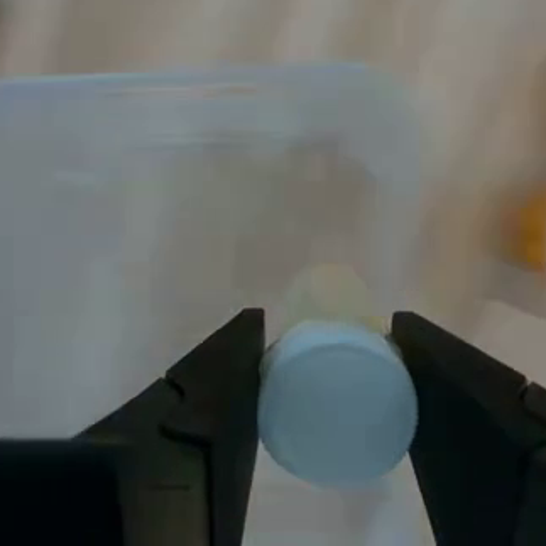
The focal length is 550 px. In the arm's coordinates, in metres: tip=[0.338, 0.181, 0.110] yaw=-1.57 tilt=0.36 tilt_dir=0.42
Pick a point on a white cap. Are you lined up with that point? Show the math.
White cap: at (338, 408)
Spot straight below the gripper: (339, 342)
Error right in the image ≈ 0.001 m
Error up in the image ≈ -0.005 m
Image right, in the arm's axes = (cos(yaw), sin(yaw)) = (cos(-1.57), sin(-1.57)) = (0.001, -1.000)
Image up, in the arm's axes = (-sin(yaw), cos(yaw)) = (1.000, 0.001)
Move = error right × image right + error up × image up = 0.001 × (0.001, -1.000) + (-0.005) × (1.000, 0.001) = (-0.005, -0.001) m
Goal = tip + move = (0.338, 0.181) + (-0.005, -0.001) = (0.333, 0.180) m
Distance to move = √((-0.005)² + (-0.001)²) = 0.005 m
Lined up (within 0.02 m)? 0.005 < 0.02, so yes
